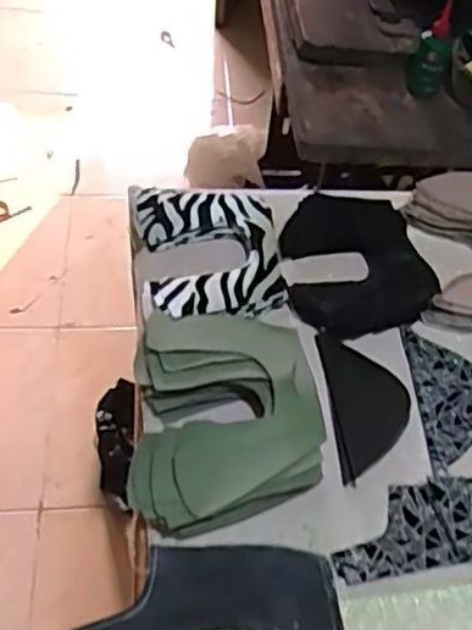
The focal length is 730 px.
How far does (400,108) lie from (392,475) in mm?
494

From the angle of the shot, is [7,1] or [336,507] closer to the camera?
[336,507]

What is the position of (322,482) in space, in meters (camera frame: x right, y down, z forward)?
(0.070, 0.134, 0.583)

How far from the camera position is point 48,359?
150.1 cm

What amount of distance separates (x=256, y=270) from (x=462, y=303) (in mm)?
199

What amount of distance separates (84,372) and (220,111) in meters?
0.913

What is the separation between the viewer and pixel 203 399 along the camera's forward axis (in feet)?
2.028

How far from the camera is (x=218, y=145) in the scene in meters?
1.671

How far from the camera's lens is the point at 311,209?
29.25 inches

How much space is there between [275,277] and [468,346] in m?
0.194

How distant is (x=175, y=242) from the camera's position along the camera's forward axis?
72.3cm

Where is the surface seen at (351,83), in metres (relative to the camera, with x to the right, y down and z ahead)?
(0.148, -0.293, 0.925)

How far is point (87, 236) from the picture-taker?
1712 mm

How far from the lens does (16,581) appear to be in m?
1.228

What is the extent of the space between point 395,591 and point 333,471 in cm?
10.3

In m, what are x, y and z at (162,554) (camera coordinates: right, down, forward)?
(-0.052, 0.171, 0.528)

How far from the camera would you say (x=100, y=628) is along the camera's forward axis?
1.629 feet

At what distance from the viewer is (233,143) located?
1.663 m

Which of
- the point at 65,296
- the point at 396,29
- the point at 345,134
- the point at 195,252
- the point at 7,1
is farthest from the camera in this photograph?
the point at 7,1

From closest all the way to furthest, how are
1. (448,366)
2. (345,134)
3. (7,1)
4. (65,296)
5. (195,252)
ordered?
(448,366), (195,252), (345,134), (65,296), (7,1)

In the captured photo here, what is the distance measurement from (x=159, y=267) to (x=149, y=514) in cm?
27.1

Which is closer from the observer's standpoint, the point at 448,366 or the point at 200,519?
the point at 200,519

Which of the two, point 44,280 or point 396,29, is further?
point 44,280
